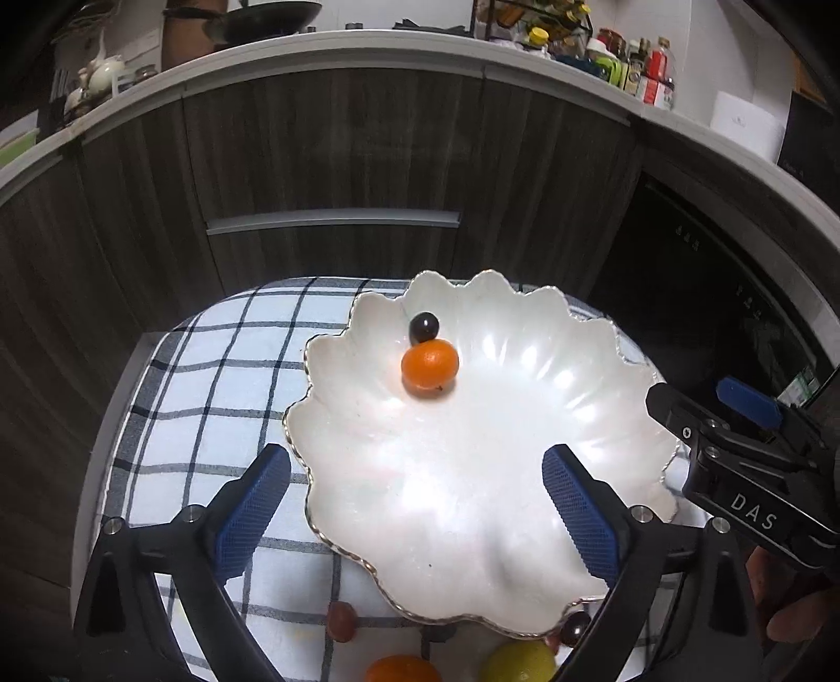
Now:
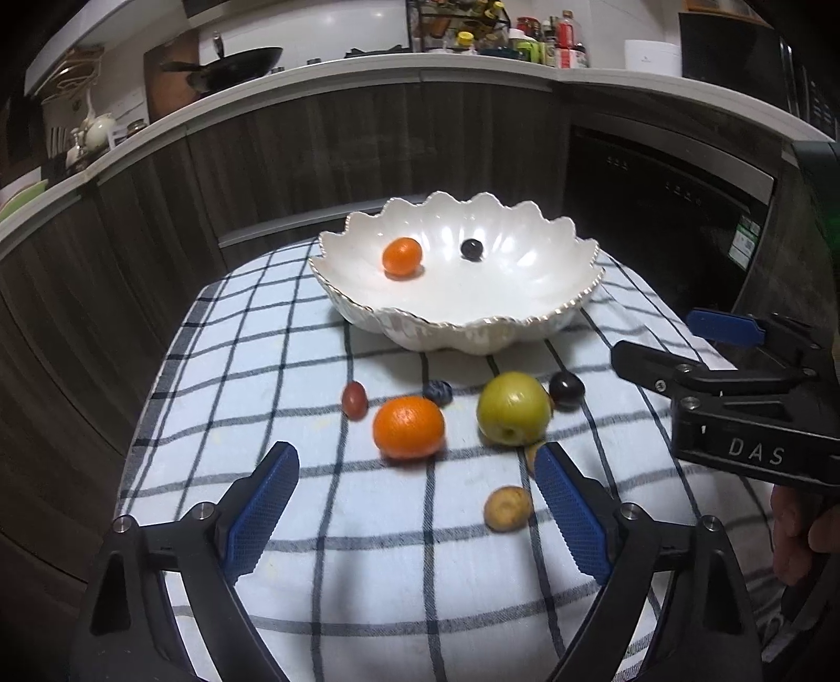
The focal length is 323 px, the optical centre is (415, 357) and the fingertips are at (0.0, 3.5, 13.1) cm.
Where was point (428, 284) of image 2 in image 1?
[458, 411]
